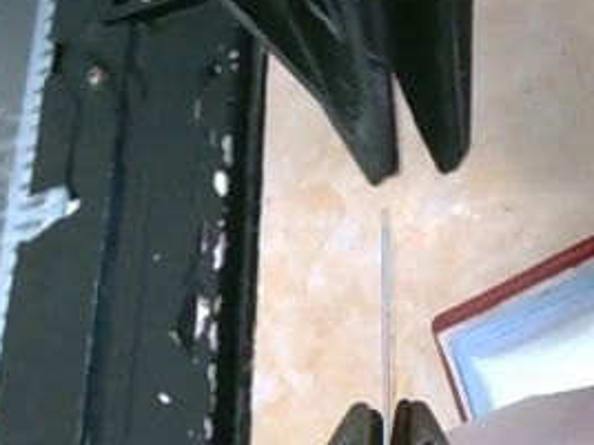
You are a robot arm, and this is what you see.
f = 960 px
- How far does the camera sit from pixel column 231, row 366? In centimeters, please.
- Pixel column 231, row 366 sits about 38.9 centimeters away.
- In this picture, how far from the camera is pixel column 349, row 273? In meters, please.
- Approximately 0.372 meters.
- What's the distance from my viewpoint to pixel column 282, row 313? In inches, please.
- I'd say 15.0 inches.
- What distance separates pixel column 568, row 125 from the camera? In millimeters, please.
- Its depth is about 345 millimeters.
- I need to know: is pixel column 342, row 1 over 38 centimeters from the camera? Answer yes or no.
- No.
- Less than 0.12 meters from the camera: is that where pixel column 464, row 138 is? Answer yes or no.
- No.
